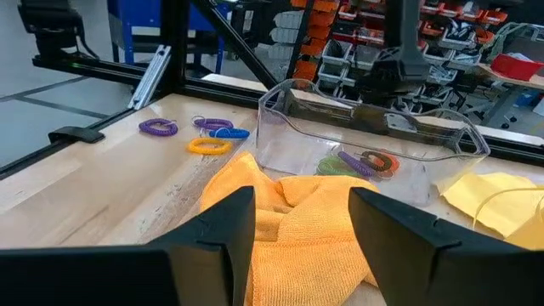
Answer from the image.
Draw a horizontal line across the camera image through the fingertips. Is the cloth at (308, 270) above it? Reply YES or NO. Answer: NO
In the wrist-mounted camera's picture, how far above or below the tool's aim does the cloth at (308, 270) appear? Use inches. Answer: 4.8 inches down
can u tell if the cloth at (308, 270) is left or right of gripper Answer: right
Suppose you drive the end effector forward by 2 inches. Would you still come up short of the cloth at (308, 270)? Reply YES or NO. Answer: YES
